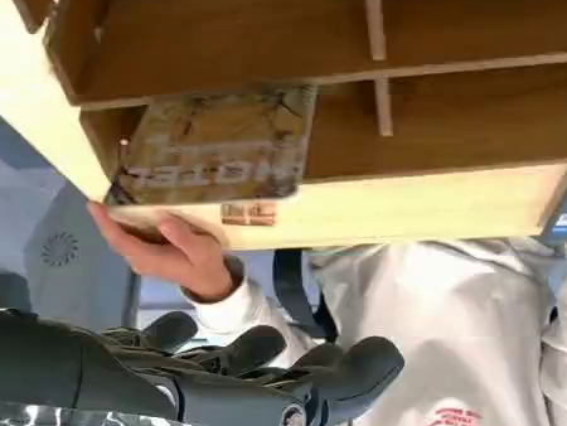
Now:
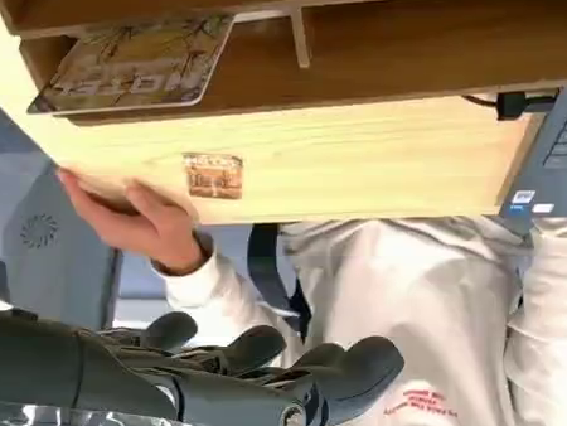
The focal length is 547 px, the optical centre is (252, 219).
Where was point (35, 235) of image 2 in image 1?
[56, 253]
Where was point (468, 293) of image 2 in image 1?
[500, 307]
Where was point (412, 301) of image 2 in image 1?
[443, 317]
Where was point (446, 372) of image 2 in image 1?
[480, 389]
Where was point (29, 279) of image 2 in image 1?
[51, 295]
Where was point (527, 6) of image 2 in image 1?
out of view
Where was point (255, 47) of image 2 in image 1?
[329, 108]
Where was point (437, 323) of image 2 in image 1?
[469, 339]
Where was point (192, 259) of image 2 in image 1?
[223, 286]
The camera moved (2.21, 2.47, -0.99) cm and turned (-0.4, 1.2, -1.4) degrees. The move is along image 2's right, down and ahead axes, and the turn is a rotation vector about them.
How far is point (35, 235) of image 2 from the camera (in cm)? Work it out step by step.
Match in image 1: (56, 253)
Lens distortion: small
With the camera's turn undone = (56, 253) rotated by (0.4, -1.2, 1.4) degrees = (42, 244)
Disparity in y = 244 − 235 = 9 px, too small to triangulate
Estimated depth ≈ 133.1 cm
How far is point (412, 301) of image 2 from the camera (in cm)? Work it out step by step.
Match in image 1: (443, 317)
Lens distortion: small
With the camera's turn undone = (443, 317) rotated by (0.4, -1.2, 1.4) degrees = (428, 317)
Disparity in x = 428 − 412 = 16 px
Pixels from centre = 428 − 252 = 176 px
Depth = (focal length × move right − pixels from centre × move ahead) ÷ disparity = (547 × 2.21 − 176 × (-0.99)) ÷ 16 = (1208.87 − (-174.24)) ÷ 16 = 1383.11 ÷ 16 = 86.4 cm
